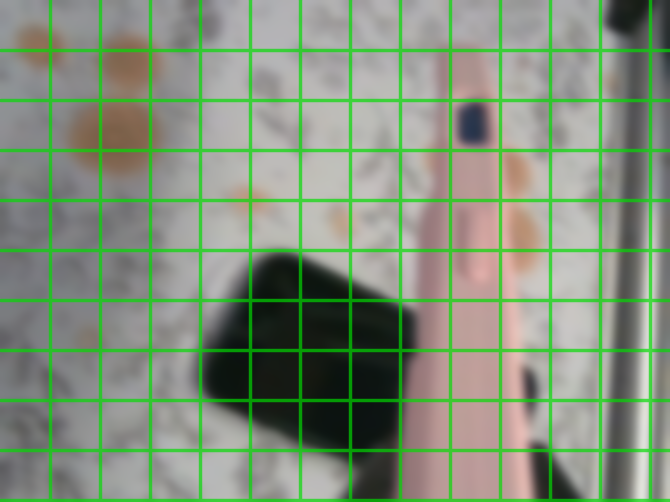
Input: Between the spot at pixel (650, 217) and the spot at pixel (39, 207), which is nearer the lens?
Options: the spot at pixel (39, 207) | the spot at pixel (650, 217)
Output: the spot at pixel (39, 207)
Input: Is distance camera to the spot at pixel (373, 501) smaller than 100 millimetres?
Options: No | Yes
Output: Yes
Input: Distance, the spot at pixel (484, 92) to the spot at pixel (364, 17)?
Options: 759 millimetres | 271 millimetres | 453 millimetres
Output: 271 millimetres
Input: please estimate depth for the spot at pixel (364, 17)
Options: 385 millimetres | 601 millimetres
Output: 385 millimetres
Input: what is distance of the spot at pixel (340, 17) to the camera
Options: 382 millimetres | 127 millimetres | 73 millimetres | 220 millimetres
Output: 382 millimetres
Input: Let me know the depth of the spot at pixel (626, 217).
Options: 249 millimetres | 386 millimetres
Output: 386 millimetres
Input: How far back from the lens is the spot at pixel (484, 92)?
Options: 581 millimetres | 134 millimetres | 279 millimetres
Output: 134 millimetres
